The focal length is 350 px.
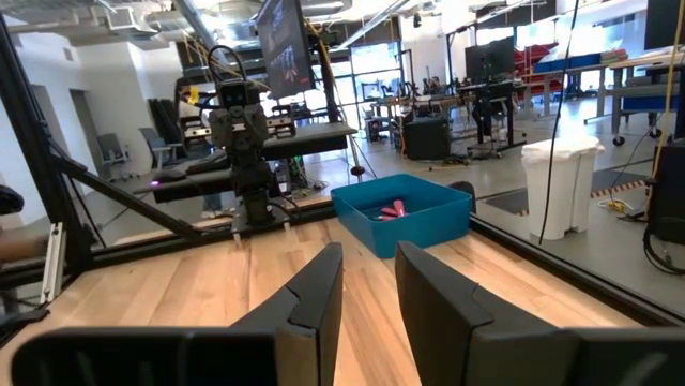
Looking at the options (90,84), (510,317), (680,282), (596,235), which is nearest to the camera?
(510,317)

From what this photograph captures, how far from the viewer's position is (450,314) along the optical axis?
0.066m

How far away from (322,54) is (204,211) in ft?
2.418

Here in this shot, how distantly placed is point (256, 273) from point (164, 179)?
801 mm

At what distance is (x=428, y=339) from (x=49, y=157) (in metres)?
0.788

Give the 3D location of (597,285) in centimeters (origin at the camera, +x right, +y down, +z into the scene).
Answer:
(28.5, 10.0, 37.9)

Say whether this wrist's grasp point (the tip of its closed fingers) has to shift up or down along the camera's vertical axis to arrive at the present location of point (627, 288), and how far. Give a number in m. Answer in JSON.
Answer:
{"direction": "down", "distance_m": 0.082}

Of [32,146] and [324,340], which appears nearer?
[324,340]

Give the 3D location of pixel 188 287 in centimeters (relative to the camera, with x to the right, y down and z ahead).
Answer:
(-24.4, 14.9, 55.4)

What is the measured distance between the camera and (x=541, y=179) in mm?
2206

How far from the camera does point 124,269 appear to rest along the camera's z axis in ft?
2.176

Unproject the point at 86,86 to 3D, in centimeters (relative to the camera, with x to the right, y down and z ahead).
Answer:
(-338.3, -144.2, 455.8)

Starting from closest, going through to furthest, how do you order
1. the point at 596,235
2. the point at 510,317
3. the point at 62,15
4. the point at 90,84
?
the point at 510,317 → the point at 596,235 → the point at 62,15 → the point at 90,84

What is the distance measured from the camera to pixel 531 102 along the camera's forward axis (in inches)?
196.14

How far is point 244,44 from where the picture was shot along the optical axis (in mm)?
4555

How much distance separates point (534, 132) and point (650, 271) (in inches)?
128.38

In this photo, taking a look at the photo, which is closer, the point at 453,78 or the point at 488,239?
the point at 488,239

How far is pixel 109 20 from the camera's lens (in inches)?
169.25

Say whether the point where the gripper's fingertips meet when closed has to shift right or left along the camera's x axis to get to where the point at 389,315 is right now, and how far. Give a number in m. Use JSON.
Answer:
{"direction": "right", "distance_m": 0.047}

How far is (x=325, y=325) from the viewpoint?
6.7 cm

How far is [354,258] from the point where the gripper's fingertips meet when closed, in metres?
0.466

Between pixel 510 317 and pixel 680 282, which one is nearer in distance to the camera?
pixel 510 317

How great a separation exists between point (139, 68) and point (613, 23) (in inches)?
243.91

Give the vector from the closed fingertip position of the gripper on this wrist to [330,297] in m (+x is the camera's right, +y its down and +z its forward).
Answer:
(-0.013, 0.002, -0.039)

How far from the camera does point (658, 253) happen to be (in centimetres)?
183.2

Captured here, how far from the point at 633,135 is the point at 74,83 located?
273.97 inches

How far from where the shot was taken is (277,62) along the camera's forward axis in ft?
4.261
